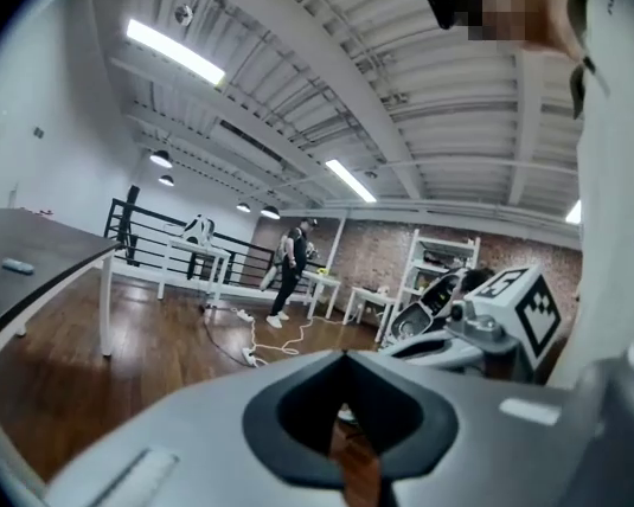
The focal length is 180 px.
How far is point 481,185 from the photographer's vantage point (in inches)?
77.05

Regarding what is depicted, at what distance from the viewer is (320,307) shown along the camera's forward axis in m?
3.597

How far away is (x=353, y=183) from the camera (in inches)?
98.97

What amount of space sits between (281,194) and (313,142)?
79.38 inches

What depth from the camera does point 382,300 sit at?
2.640 meters

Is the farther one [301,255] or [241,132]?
[241,132]

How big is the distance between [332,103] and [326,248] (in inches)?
119.58

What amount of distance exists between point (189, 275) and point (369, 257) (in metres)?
3.213

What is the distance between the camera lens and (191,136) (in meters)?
3.070

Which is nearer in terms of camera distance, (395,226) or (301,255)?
(301,255)

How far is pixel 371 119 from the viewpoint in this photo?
1578mm

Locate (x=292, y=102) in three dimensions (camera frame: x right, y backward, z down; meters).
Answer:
(-0.367, -1.982, -1.976)

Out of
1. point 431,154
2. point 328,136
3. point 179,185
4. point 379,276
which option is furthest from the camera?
point 179,185

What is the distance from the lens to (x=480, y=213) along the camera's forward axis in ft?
7.147

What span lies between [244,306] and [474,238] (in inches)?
148.33

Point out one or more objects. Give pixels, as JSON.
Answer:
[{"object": "tabletop", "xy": [14, 265]}]

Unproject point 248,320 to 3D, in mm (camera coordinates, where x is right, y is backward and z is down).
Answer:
(-848, -2041, 801)

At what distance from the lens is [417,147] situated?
199.3 centimetres
